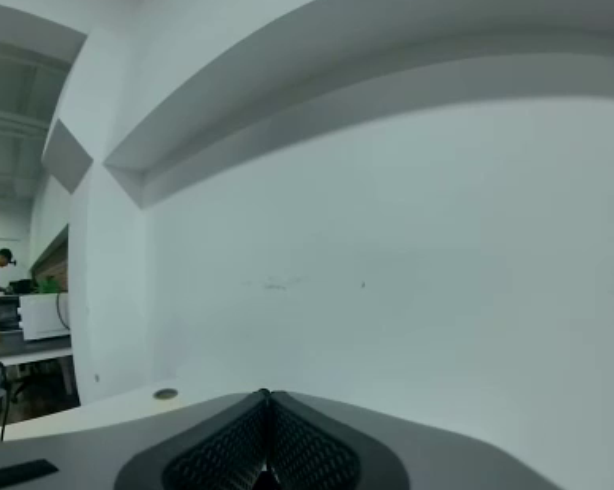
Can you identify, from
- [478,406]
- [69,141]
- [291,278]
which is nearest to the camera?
[478,406]

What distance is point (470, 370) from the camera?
0.28 metres

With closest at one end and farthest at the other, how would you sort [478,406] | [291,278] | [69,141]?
1. [478,406]
2. [291,278]
3. [69,141]

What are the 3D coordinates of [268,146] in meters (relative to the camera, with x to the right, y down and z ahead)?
(-0.075, -0.205, 0.479)

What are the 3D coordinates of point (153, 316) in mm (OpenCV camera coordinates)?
(-489, 222, 644)

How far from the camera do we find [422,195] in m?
0.35

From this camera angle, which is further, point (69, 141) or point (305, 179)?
point (69, 141)

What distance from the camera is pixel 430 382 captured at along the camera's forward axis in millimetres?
305

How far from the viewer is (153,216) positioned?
0.67 meters

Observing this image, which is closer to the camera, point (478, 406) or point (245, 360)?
point (478, 406)

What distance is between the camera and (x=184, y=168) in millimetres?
605

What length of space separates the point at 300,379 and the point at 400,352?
190 millimetres

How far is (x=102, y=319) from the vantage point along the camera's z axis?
56.2 cm

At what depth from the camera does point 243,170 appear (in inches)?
19.87

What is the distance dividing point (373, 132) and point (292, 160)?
0.509 feet

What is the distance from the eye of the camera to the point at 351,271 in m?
0.38

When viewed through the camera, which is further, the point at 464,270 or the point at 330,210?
the point at 330,210

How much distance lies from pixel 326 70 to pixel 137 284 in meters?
0.82

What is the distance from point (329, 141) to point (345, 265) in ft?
0.73

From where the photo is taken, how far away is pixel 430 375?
307 mm

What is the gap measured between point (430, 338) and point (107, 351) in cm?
86.7

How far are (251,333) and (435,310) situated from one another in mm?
346

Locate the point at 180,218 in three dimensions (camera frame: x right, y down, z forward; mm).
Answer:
(-345, -80, 600)
